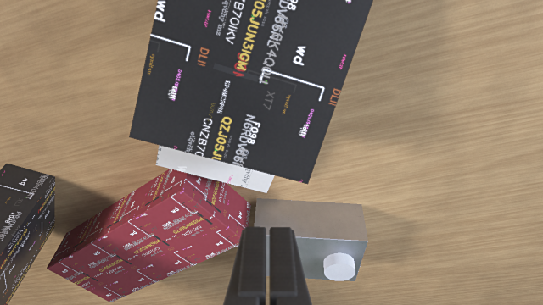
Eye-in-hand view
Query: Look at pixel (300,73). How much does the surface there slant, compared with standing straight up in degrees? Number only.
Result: 66
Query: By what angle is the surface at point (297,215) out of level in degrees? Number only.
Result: 90
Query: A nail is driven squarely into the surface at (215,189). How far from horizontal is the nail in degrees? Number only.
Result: 0
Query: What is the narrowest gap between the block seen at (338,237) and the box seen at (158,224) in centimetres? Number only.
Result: 0.6
